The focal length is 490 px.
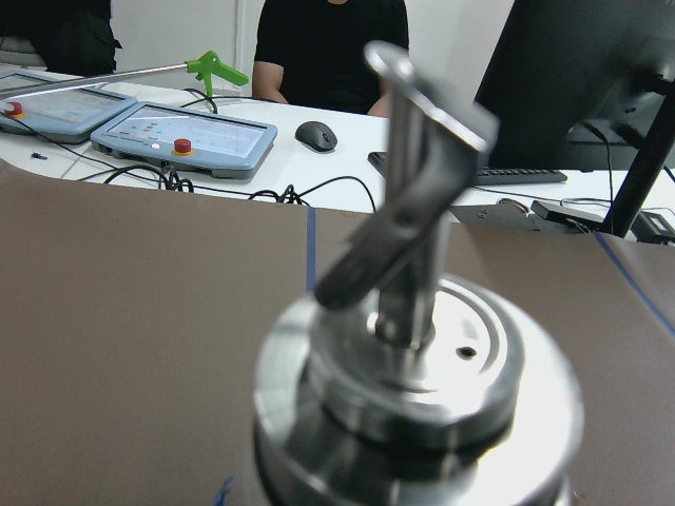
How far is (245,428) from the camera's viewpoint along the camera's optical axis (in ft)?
1.152

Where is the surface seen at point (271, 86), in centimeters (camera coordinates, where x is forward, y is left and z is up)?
(148.2, 20.4, 50.0)

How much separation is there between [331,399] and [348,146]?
0.969 meters

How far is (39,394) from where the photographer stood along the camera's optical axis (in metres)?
0.347

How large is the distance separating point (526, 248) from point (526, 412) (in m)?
0.498

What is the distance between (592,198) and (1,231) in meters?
1.056

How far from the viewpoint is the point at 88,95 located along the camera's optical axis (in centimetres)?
100.9

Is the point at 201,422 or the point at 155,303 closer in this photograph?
the point at 201,422

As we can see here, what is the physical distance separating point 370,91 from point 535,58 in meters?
0.973

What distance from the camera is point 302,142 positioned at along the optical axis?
41.55 inches

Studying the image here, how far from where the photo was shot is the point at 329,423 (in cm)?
16.1

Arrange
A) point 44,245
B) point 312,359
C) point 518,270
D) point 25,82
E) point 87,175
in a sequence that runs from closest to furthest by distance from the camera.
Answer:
point 312,359, point 44,245, point 518,270, point 87,175, point 25,82

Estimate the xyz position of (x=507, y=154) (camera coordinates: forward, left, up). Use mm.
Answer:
(737, -255, 147)

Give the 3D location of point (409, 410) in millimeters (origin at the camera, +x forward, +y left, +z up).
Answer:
(150, -22, -49)

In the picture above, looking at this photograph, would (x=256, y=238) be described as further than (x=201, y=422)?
Yes

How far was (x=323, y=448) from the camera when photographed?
158mm

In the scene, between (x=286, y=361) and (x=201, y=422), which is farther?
(x=201, y=422)

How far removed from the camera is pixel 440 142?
0.416 feet

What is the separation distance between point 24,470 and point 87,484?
1.58 inches

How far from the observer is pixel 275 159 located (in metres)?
0.964

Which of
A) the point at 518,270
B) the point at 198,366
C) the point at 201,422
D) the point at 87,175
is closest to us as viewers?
the point at 201,422

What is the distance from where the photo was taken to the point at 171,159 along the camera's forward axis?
0.835m

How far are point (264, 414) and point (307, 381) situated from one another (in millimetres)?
19
